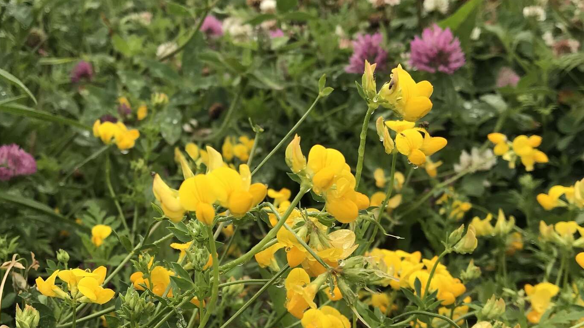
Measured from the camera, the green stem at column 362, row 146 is 20 centimetres away.
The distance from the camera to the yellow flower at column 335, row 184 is 19 centimetres.
